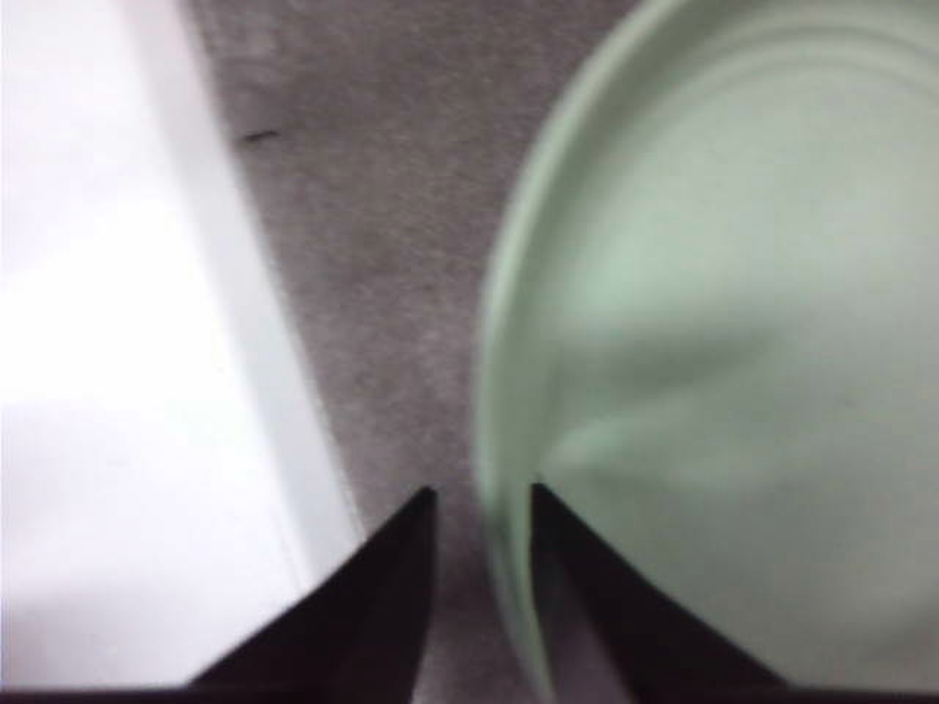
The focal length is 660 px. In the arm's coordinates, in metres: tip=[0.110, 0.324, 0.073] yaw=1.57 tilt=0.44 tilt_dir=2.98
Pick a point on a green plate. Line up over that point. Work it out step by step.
Green plate: at (709, 363)
Going straight down, the gripper lands at: (477, 491)
Offset right in the image ≈ 0.052 m
Offset up in the image ≈ 0.029 m
Image right, in the arm's axes = (cos(yaw), sin(yaw)) = (cos(1.57), sin(1.57)) = (0.001, 1.000)
Image up, in the arm's axes = (-sin(yaw), cos(yaw)) = (-1.000, 0.001)
Move = offset right × image right + offset up × image up = 0.052 × (0.001, 1.000) + 0.029 × (-1.000, 0.001) = (-0.029, 0.052) m
Target = tip + move = (0.110, 0.324) + (-0.029, 0.052) = (0.081, 0.376) m
Length of the move = √((-0.029)² + 0.052²) = 0.060 m
Lined up already (within 0.02 m)? 0.060 ≥ 0.02, so no
